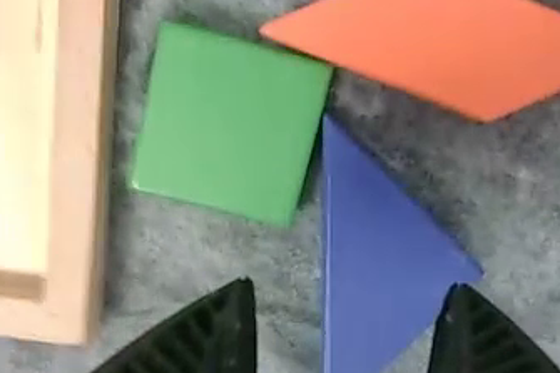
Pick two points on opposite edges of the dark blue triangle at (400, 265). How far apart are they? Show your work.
True size: about 3.3 cm
Edges: (321, 265), (477, 265)
Apparent size = 477 - 321 = 156 px
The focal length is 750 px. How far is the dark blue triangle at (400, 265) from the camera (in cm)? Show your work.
Distance from the camera = focal length * true size / apparent size = 750 * 3.3 / 156 = 15.9 cm
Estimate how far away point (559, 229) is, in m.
0.165
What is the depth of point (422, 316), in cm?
16.2
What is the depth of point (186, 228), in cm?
17.1
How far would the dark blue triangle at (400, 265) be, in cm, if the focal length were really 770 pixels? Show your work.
Distance from the camera = focal length * true size / apparent size = 770 * 3.3 / 156 = 16.3 cm
